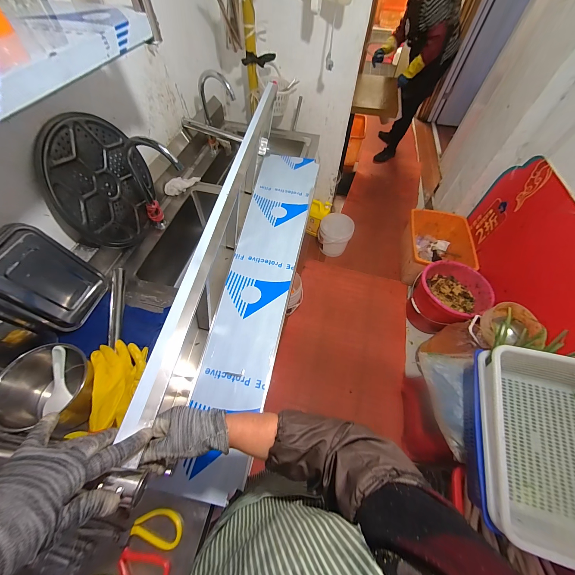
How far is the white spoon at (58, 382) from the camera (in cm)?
57.3
